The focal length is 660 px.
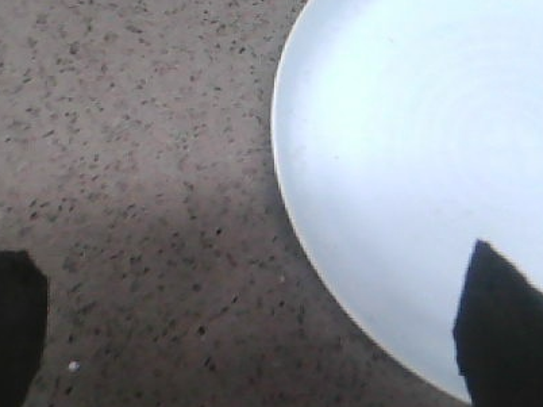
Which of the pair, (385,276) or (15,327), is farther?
(385,276)

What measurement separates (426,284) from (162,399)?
9.4 cm

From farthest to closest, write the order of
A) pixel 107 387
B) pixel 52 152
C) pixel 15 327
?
pixel 52 152 > pixel 107 387 > pixel 15 327

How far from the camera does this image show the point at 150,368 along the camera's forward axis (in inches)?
8.36

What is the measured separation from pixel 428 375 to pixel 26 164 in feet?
0.486

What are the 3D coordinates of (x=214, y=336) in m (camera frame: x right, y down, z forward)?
(-0.019, 0.043, 0.217)

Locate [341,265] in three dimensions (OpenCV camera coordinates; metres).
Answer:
(0.022, 0.020, 0.216)

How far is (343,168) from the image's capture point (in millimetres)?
239

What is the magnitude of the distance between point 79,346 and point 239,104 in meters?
0.100

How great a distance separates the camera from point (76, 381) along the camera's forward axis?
209 mm

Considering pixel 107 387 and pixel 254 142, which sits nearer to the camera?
pixel 107 387

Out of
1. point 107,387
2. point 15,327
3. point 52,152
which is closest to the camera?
point 15,327

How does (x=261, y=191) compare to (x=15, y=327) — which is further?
(x=261, y=191)

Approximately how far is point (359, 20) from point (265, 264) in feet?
0.334

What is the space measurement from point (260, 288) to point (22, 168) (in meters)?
0.092

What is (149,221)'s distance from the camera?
0.227 metres

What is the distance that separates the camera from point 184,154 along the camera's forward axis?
0.773ft

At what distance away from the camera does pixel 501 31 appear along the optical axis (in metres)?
0.264

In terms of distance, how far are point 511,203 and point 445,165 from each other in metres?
0.026

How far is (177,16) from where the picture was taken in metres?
0.252

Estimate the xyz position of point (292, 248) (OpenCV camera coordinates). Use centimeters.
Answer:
(0.7, 1.5, 22.9)

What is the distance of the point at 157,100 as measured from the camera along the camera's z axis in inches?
9.48

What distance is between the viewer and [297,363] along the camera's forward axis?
0.715 ft
